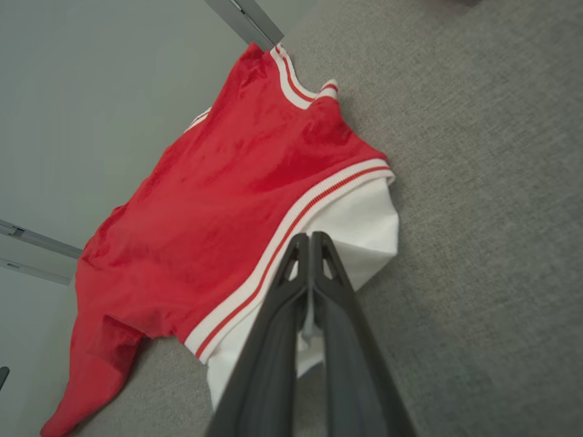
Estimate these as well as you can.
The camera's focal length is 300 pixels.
Estimate how far from the lens the point at (472, 169) is.
(A) 45.3 centimetres
(B) 23.2 centimetres
(C) 11.9 centimetres
(C) 11.9 centimetres
Estimate how far from the lens the point at (142, 360) is.
(A) 23.3 centimetres
(B) 12.9 centimetres
(C) 7.2 centimetres
(D) 4.0 centimetres
(A) 23.3 centimetres
Estimate how far from the lens the point at (509, 33) is.
(A) 6.7 centimetres
(B) 13.0 centimetres
(B) 13.0 centimetres
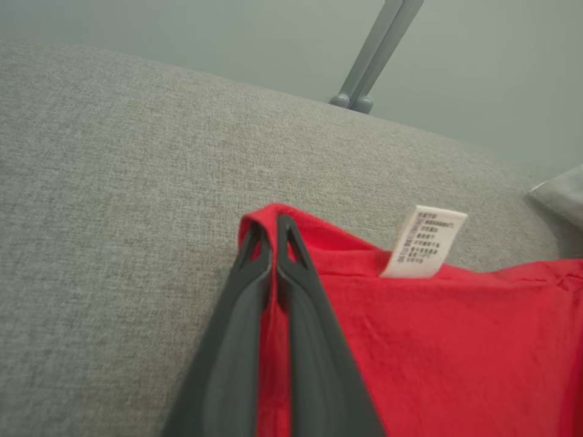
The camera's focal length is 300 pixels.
Estimate how far from the lens the point at (455, 114) is.
(A) 65.1 centimetres
(B) 99.9 centimetres
(A) 65.1 centimetres
Estimate how far from the lens the point at (500, 199) is.
(A) 24.2 centimetres
(B) 16.7 centimetres
(A) 24.2 centimetres
Estimate how far from the lens the point at (447, 25) is.
(A) 50.1 centimetres
(B) 24.8 centimetres
(A) 50.1 centimetres
